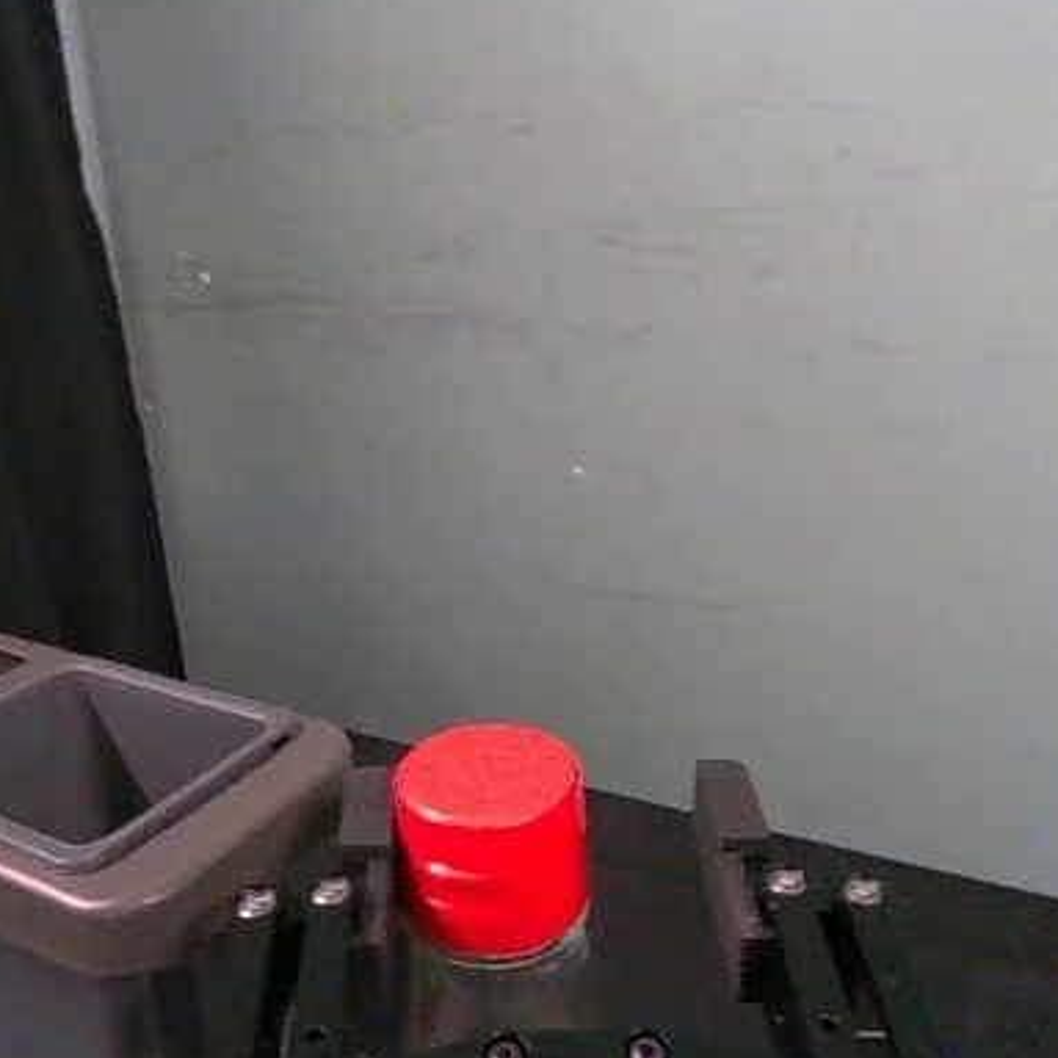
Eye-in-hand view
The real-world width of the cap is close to 0.029 meters.
